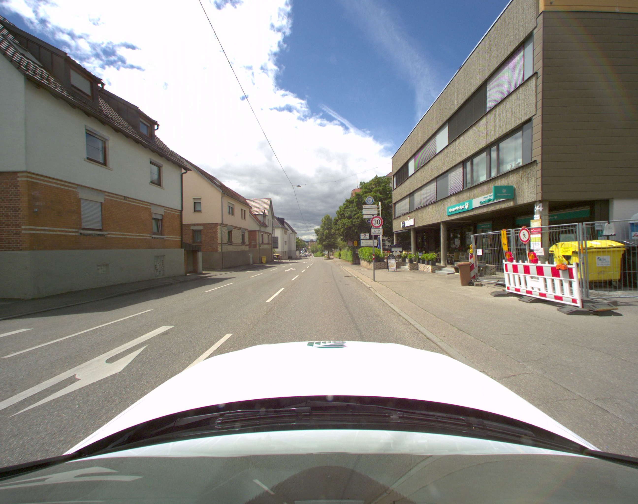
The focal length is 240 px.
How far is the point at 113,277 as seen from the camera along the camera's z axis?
1124 centimetres

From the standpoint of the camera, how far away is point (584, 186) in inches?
325

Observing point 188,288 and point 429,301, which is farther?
point 188,288

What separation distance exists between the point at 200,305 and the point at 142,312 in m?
1.41

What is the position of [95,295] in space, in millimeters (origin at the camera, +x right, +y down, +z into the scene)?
(-8817, 1712, 9242)

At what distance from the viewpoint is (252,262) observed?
33.2m

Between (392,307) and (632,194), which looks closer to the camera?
(392,307)

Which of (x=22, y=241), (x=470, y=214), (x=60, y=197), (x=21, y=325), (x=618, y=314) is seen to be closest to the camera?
(x=618, y=314)

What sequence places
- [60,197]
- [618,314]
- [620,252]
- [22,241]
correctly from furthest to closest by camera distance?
[60,197]
[22,241]
[620,252]
[618,314]

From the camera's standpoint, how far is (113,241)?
1144cm

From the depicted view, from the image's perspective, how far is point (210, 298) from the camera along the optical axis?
829cm

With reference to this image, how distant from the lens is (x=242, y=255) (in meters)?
29.0

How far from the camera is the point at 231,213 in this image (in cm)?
2674

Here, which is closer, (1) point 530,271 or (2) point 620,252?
(1) point 530,271

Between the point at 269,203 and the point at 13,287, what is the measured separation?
35.6 m

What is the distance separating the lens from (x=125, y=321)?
218 inches

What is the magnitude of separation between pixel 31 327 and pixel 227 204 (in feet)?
68.1

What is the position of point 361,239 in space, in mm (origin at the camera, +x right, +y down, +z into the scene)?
(4788, -1384, 30049)

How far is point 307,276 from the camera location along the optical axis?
16.1 meters

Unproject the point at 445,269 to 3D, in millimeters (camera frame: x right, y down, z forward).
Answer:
(7327, 1139, 14289)

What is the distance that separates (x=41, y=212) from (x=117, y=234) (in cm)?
312

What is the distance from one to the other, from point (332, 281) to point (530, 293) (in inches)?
323

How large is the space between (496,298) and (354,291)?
455 cm
